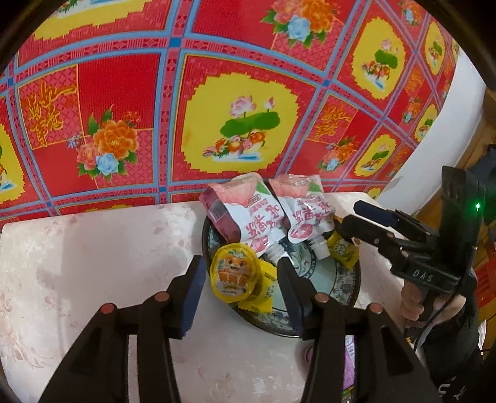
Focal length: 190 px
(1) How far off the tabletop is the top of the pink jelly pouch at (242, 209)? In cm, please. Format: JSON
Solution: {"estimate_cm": 5.0}
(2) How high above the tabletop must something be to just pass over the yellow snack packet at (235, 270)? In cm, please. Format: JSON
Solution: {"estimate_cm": 3.0}
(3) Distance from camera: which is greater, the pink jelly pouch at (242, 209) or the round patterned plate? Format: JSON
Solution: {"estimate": "round patterned plate"}
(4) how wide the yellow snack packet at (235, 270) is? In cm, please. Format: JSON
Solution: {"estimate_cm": 3.8}
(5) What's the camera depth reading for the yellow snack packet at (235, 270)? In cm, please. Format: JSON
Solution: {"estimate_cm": 13.2}
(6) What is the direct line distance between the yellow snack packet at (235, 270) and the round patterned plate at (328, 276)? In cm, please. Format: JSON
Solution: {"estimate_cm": 11.0}
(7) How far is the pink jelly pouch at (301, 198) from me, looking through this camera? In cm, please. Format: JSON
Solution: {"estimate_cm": 19.1}
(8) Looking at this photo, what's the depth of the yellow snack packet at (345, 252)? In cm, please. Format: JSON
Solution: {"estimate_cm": 18.1}
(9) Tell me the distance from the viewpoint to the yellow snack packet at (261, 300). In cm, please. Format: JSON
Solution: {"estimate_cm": 12.8}
